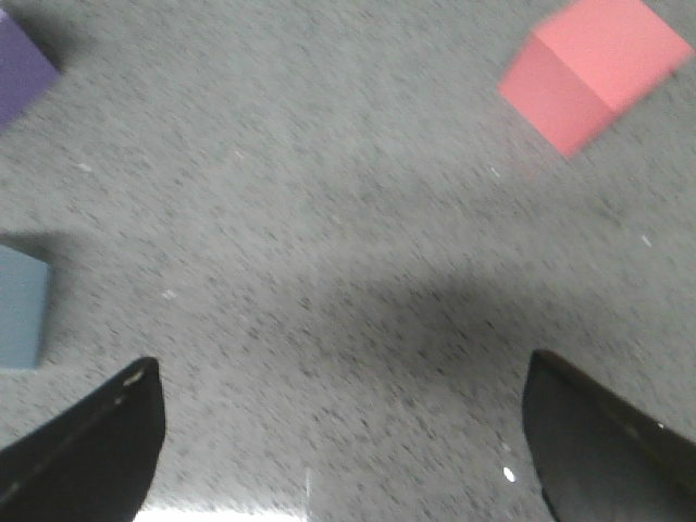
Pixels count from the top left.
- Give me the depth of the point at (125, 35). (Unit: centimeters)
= 34.1
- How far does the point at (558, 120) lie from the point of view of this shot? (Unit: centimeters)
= 31.1
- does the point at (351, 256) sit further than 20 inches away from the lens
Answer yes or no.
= No.
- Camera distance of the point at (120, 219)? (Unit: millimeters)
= 311
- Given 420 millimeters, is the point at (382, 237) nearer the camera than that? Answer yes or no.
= Yes.
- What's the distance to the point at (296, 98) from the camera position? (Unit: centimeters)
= 33.4
